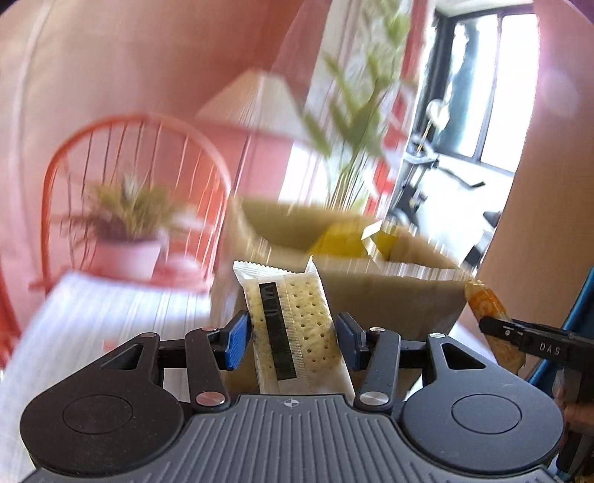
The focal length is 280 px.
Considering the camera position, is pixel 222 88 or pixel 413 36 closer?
pixel 222 88

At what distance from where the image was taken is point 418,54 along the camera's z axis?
0.610 metres

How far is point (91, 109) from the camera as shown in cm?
33.7

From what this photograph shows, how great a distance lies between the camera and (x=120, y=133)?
1.270 feet

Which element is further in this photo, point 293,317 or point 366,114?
point 366,114

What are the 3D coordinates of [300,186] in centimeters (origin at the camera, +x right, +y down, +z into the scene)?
(2.1, -14.9, 63.3)

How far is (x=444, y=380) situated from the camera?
0.062 metres

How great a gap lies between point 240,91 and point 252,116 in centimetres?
5.9

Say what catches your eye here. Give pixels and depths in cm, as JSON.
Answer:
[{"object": "cardboard box", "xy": [371, 282], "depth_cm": 23.8}]

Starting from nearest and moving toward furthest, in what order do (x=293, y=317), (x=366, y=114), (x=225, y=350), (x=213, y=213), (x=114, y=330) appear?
1. (x=225, y=350)
2. (x=293, y=317)
3. (x=114, y=330)
4. (x=213, y=213)
5. (x=366, y=114)

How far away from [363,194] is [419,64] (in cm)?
45.8

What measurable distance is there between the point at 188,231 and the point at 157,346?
1.626 feet

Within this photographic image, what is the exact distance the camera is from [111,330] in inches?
13.59

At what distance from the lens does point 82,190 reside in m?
0.391

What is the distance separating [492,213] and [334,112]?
29.80 inches

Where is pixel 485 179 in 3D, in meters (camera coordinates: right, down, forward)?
(1.007, -0.370, 1.158)

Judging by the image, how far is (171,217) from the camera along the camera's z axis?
0.514 m

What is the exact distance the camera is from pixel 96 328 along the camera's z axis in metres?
0.337
